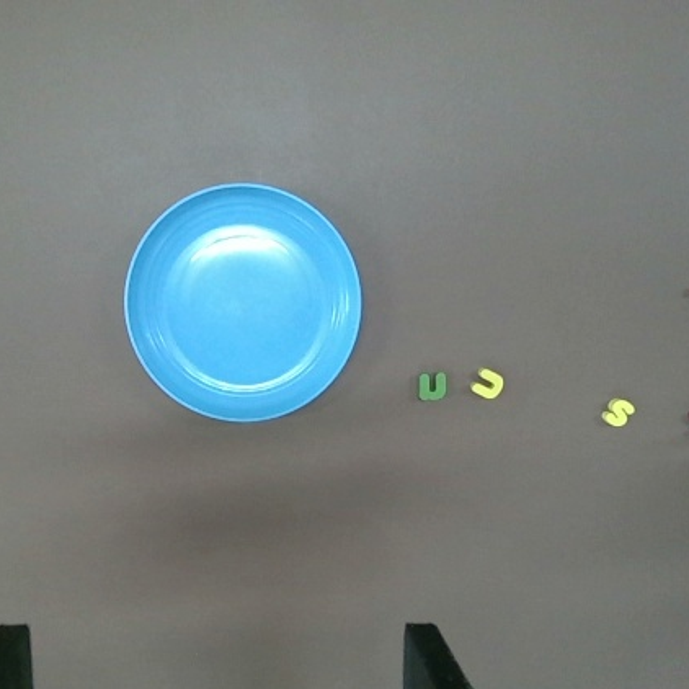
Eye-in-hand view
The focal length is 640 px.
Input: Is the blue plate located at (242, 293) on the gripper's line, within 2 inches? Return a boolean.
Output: False
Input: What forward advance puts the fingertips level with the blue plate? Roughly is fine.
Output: Still 15 inches.
